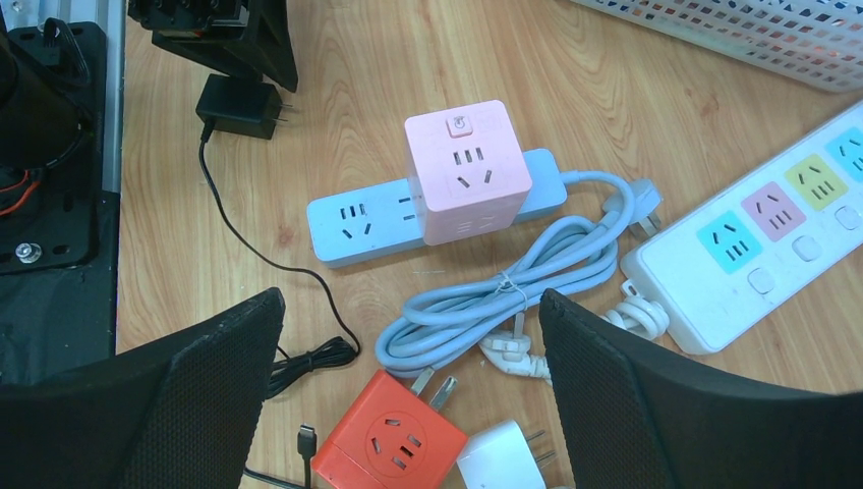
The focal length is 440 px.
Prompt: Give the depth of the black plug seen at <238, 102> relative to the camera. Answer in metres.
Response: 0.316 metres

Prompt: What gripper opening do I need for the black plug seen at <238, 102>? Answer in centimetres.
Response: 3.9 centimetres

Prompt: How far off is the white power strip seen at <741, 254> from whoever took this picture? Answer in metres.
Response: 0.287 metres

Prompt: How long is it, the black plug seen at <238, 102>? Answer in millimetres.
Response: 56 millimetres

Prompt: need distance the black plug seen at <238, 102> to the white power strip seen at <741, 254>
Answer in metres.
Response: 0.363 metres

